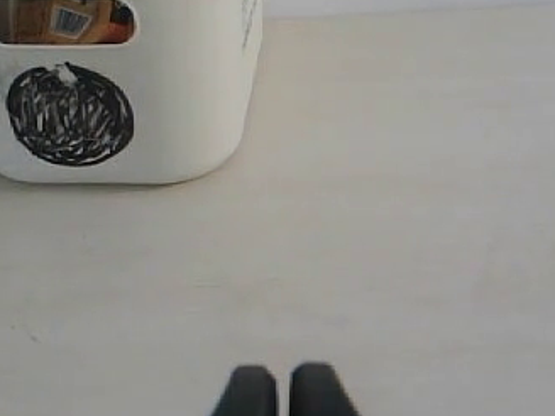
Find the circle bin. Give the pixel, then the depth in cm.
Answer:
column 202, row 32, 42.9 centimeters
